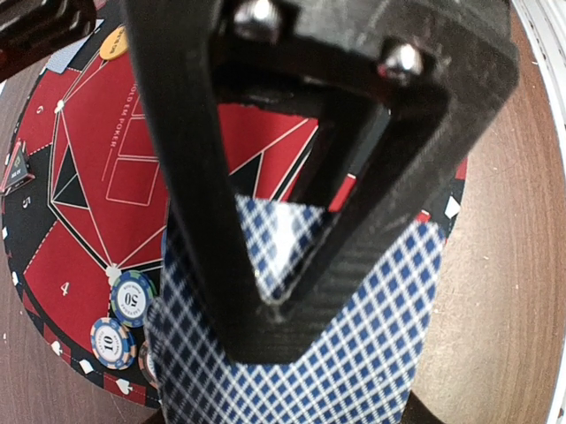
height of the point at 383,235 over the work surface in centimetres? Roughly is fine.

Measured up from the work surface, the point at 383,235 is at 13 centimetres.

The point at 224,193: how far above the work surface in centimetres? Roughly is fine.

Measured up from the work surface, the point at 224,193 is at 15 centimetres.

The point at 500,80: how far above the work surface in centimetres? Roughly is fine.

Relative to the work surface, the height of the point at 500,80 is 15 centimetres.

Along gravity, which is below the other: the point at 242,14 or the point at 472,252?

Of the point at 242,14 and the point at 472,252, the point at 472,252 is lower.

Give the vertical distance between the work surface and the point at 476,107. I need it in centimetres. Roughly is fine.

Measured up from the work surface, the point at 476,107 is at 15 centimetres.

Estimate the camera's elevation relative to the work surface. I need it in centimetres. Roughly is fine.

The lens's height over the work surface is 18 centimetres.

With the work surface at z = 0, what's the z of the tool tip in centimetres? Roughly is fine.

To bring its tips level with the work surface, the hand must descend 8 centimetres.

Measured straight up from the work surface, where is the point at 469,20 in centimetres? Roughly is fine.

The point at 469,20 is 16 centimetres above the work surface.

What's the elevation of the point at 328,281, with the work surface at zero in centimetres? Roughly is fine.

The point at 328,281 is 13 centimetres above the work surface.

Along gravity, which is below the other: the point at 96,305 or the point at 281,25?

The one that's lower is the point at 96,305.

